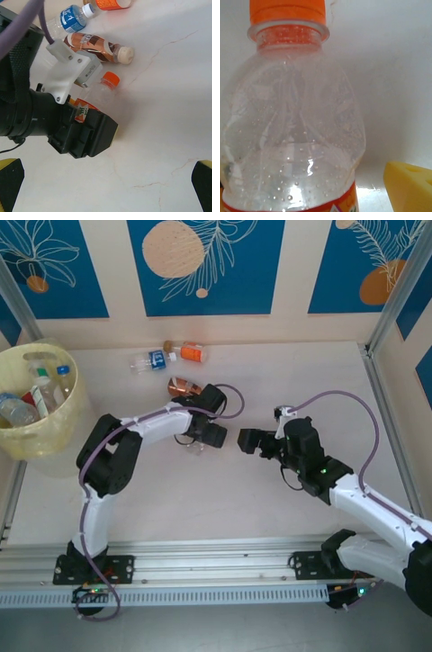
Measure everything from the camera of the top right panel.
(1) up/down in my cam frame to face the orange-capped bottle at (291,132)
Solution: Up.
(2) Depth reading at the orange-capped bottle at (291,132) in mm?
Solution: About 69 millimetres.
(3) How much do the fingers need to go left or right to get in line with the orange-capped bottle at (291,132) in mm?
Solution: Left: 8 millimetres.
